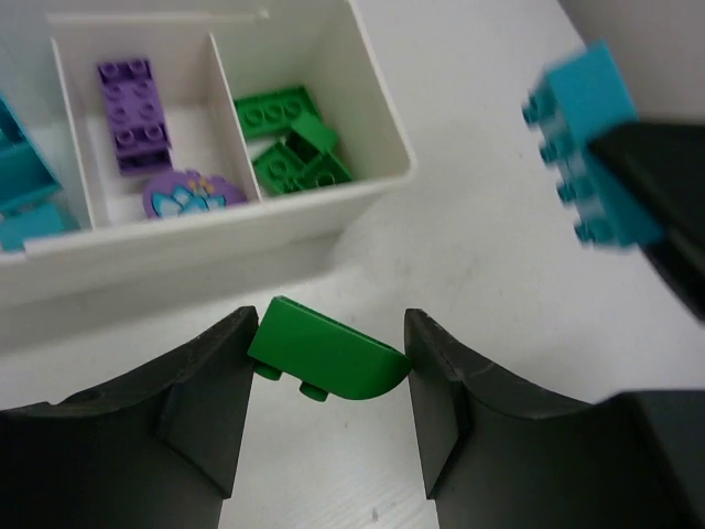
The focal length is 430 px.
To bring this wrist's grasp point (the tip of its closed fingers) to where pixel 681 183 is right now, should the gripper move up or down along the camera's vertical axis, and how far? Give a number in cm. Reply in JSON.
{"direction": "up", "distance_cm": 4.2}

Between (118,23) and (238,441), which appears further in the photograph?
(118,23)

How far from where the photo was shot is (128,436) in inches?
2.37

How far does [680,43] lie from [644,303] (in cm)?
28.3

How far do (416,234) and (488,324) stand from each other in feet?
0.31

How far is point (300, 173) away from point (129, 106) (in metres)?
0.11

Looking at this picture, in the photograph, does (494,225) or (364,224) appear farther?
(494,225)

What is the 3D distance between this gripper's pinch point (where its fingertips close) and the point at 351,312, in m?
0.17

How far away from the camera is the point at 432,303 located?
1.115ft

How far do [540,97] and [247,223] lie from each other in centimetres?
14.6

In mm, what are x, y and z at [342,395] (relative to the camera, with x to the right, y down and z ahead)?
(-4, 36, 126)

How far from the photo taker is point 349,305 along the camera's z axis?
1.043ft

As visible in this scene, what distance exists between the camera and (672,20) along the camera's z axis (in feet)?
1.49

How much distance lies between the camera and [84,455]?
5.1 cm

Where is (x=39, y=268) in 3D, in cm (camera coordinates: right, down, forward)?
(-14.6, -0.1, 19.7)

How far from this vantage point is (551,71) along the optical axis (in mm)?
137

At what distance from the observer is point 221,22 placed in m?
0.26

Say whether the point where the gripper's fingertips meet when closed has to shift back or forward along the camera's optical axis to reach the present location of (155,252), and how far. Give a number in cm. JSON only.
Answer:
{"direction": "forward", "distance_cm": 7.9}

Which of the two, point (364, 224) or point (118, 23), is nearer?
point (118, 23)

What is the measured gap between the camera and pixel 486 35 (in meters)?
0.45

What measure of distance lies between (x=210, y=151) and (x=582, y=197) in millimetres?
255

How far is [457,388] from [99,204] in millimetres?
247

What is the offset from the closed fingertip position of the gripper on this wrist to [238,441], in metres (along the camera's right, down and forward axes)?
(-0.027, 0.032, -0.029)

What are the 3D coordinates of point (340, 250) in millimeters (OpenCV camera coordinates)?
(-11, -15, 328)

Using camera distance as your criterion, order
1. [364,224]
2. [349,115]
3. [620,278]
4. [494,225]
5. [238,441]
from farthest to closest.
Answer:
[620,278] → [494,225] → [364,224] → [349,115] → [238,441]

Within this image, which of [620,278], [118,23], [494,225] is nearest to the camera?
[118,23]

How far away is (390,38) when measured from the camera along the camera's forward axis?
0.40 m
